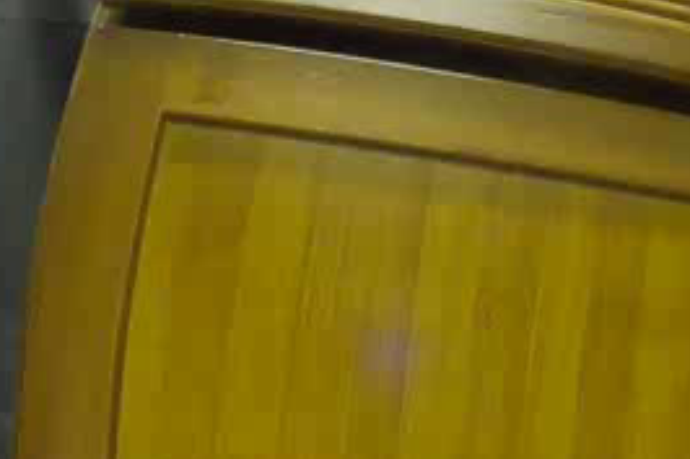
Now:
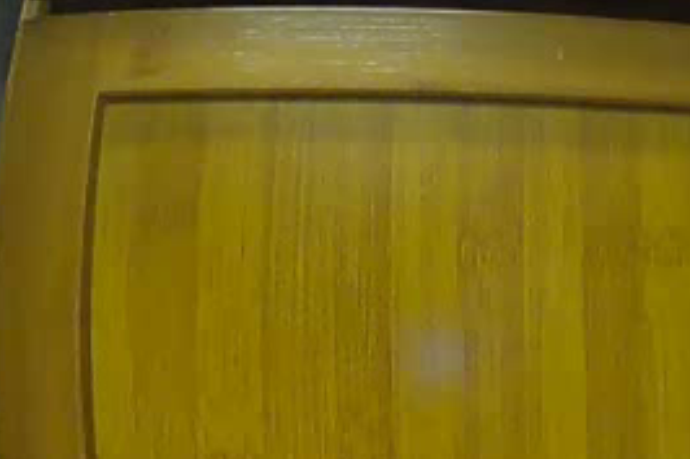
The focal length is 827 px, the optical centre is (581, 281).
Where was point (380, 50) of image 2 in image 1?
[431, 110]
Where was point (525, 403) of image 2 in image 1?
[515, 448]
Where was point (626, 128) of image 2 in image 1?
[642, 209]
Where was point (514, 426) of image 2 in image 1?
out of view
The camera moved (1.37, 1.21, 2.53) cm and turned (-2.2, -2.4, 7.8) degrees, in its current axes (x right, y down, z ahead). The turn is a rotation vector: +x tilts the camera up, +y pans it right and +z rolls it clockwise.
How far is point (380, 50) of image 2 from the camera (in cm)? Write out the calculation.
In image 1: (431, 110)
Lens distortion: too large to triangulate
Estimated depth ~ 23.2 cm
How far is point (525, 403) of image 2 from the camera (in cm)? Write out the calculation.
In image 1: (515, 448)
Lens distortion: too large to triangulate
Estimated depth ~ 23.5 cm
